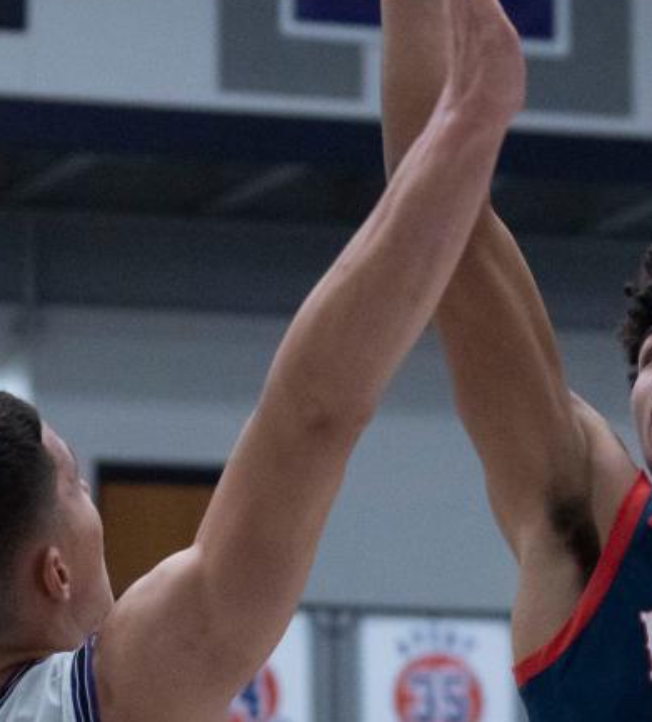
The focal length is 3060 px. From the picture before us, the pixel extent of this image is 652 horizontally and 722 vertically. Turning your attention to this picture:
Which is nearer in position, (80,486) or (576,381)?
(80,486)

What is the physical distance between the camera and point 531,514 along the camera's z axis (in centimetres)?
426

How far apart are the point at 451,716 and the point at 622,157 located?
4.02 metres

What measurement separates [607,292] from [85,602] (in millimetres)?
19929

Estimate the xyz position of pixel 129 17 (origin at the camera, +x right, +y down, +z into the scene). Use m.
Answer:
(-1.32, -2.30, 20.42)

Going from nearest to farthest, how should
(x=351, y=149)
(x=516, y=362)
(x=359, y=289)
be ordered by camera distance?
(x=359, y=289), (x=516, y=362), (x=351, y=149)

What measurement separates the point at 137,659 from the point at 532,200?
1930cm

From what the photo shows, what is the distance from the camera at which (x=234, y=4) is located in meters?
20.6

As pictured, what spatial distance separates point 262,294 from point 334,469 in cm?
1931

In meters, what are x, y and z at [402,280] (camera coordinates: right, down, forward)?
(0.08, -0.08, 3.06)

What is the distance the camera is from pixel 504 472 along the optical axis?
4.25 m

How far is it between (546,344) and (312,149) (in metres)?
16.3

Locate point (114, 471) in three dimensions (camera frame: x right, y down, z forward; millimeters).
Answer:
(-1500, 779, 21715)

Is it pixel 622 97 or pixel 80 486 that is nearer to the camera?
pixel 80 486

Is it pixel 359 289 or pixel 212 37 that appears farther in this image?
pixel 212 37

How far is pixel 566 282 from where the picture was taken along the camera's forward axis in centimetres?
2313

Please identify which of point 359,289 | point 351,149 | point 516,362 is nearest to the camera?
point 359,289

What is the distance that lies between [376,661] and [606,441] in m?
15.9

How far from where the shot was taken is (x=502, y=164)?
68.5ft

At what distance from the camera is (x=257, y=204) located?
22.3 m

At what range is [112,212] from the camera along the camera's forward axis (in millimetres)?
22134

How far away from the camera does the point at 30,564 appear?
3393 millimetres

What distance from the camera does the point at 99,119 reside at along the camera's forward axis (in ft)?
66.0
